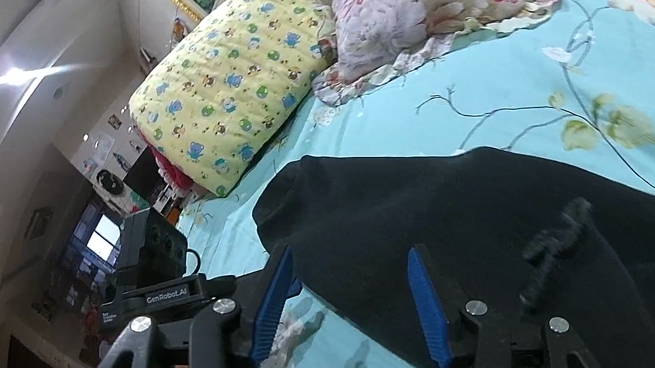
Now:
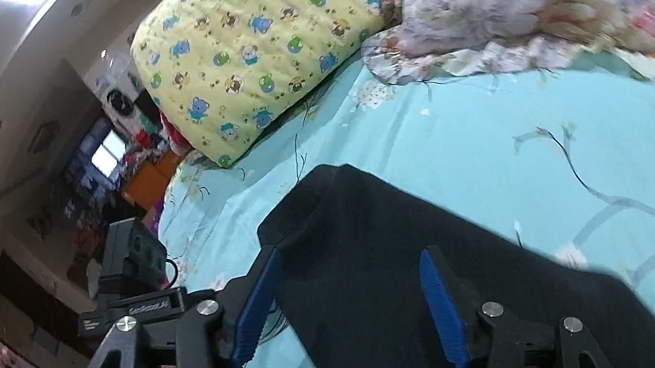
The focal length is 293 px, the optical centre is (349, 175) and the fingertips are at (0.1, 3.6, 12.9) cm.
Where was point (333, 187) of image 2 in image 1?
[301, 171]
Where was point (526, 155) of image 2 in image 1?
[424, 113]
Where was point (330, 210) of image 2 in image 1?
[300, 186]
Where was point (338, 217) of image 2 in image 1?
[306, 191]
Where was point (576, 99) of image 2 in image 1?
[457, 68]
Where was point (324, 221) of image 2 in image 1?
[297, 196]
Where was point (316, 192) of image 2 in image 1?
[289, 177]
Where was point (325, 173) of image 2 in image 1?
[294, 165]
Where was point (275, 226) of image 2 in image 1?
[263, 205]
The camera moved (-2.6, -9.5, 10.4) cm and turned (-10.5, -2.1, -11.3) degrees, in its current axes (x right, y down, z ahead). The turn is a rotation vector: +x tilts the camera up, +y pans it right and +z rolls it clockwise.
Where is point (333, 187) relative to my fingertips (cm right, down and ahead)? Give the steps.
Same point in image 1: (301, 171)
Lens distortion: small
With the camera's turn undone = (301, 171) rotated by (10.5, 2.1, 11.3) degrees = (318, 109)
Parallax in y = 109 - 187 = -78 px
Pixels from centre = 109 - 175 = -66 px
Depth = (focal length × move down - pixels from centre × move ahead) / parallax = (293 × (-9.5) - (-66) × 10.4) / (-78) = (-2783.5 - (-686.4)) / (-78) = -2097.1 / (-78) = 26.9 cm
Right of the camera = (x - centre x) × depth / focal length = (333 - 349) × 26.9 / 293 = -1.5 cm
Down from the camera = (y - centre y) × depth / focal length = (187 - 175) × 26.9 / 293 = 1.1 cm
From the fingertips = (right, down, depth) - fingertips = (-1.5, 1.1, 26.9) - (0.1, 3.6, 12.9) = (-1.6, -2.5, 14.0) cm
Between the fingers? no
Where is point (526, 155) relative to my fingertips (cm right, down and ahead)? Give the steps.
Same point in image 1: (424, 113)
Lens distortion: noticeable, but triangulation still works here
With the camera's turn undone = (424, 113) rotated by (10.5, 2.1, 11.3) degrees = (457, 72)
Parallax in y = 72 - 155 = -83 px
Pixels from centre = 72 - 175 = -103 px
Depth = (focal length × move down - pixels from centre × move ahead) / parallax = (293 × (-9.5) - (-103) × 10.4) / (-83) = (-2783.5 - (-1071.2)) / (-83) = -1712.3 / (-83) = 20.6 cm
Right of the camera ≈ 14.4 cm
Down from the camera ≈ -1.6 cm
From the fingertips = (right, down, depth) - fingertips = (14.4, -1.6, 20.6) - (0.1, 3.6, 12.9) = (14.3, -5.2, 7.7) cm
Between the fingers? no
